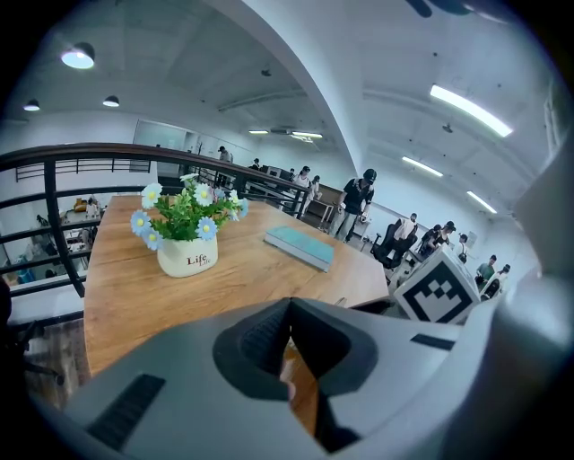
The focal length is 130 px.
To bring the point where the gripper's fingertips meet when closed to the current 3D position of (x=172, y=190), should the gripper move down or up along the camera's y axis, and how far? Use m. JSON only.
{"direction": "up", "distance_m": 0.304}

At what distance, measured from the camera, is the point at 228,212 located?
0.245 metres

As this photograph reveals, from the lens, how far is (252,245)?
417 millimetres

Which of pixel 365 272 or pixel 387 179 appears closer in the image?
pixel 365 272

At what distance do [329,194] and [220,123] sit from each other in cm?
535.1

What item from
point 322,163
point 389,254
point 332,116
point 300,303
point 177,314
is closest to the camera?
point 300,303

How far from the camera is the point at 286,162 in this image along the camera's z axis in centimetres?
536.9

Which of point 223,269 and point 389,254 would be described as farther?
point 389,254

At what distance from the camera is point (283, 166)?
5.419m

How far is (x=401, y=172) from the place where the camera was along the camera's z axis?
3.492m

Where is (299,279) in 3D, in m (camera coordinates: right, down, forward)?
(0.032, 0.128, 0.338)

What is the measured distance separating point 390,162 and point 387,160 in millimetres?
136

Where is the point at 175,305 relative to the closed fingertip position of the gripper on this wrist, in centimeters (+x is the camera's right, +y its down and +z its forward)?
(-18.2, 6.4, 4.9)

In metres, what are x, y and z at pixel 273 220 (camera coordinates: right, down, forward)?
(-0.076, -0.054, 0.735)

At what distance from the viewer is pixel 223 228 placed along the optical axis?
0.454 metres

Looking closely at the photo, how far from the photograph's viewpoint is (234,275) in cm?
27.6

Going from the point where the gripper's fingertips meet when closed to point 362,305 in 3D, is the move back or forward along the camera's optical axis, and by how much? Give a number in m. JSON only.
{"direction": "forward", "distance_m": 0.093}

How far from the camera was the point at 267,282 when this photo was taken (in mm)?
293

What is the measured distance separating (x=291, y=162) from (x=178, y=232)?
5.912 meters

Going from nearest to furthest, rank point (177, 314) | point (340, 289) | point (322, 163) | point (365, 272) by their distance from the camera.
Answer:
1. point (177, 314)
2. point (340, 289)
3. point (365, 272)
4. point (322, 163)

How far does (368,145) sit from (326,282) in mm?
5166

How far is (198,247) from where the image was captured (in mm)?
219

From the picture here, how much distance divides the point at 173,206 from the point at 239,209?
11.7 centimetres

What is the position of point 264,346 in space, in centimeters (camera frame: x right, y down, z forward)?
(-1.4, 7.0, 6.6)

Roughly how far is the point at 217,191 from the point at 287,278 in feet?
0.833

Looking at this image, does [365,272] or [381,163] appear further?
[381,163]

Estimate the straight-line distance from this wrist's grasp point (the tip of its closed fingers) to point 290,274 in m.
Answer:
0.247
